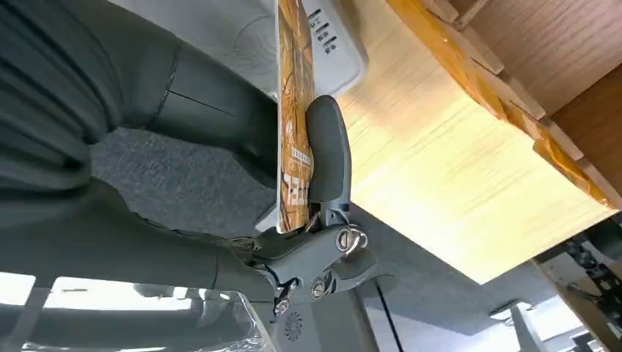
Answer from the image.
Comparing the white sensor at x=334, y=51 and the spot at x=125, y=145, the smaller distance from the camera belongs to the white sensor at x=334, y=51.
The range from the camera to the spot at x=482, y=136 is 28.3 centimeters.
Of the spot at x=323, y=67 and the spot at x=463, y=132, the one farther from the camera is the spot at x=463, y=132.
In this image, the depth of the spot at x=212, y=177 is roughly 122.9 centimeters.
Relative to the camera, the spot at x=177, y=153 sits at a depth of 111.9 centimeters.
